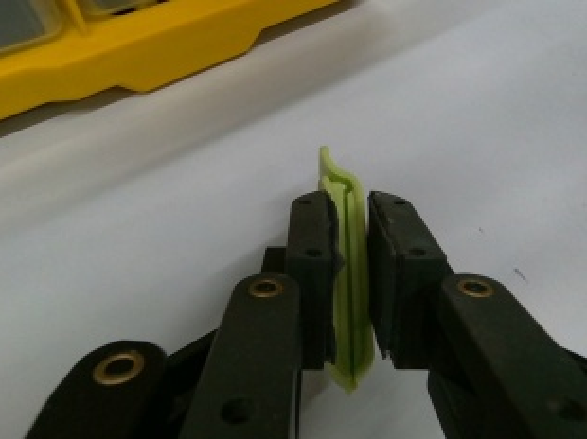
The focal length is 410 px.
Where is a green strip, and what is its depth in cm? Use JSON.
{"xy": [339, 182], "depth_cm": 9.9}
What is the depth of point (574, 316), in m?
0.125
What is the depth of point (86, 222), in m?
0.132
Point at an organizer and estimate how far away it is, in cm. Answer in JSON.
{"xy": [19, 53], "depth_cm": 13.5}
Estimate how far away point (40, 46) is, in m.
0.138
